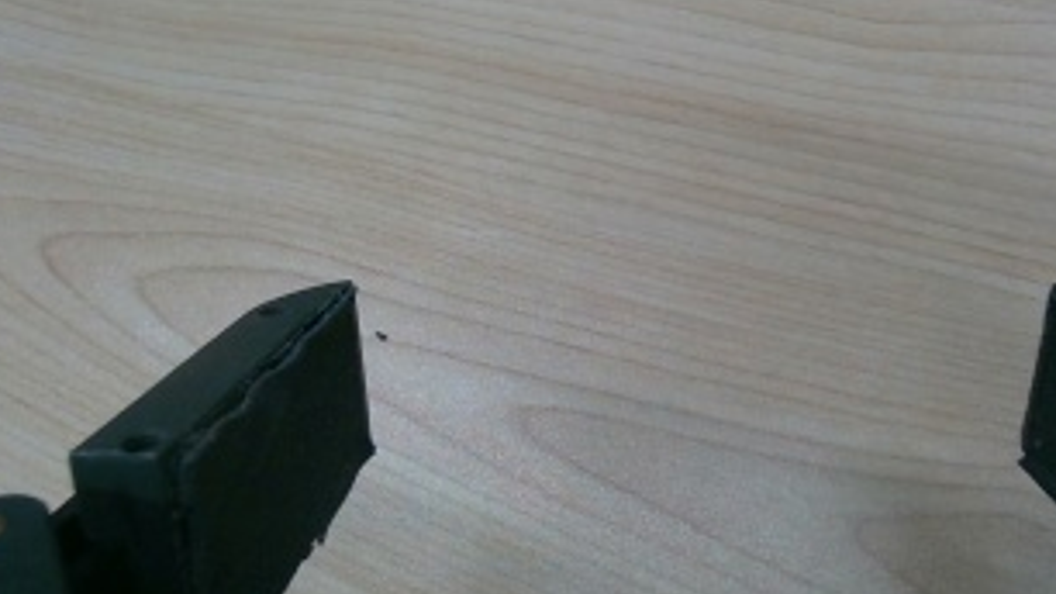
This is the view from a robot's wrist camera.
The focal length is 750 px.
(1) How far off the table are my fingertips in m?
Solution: 0.024 metres
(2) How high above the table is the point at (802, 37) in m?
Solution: 0.000 metres
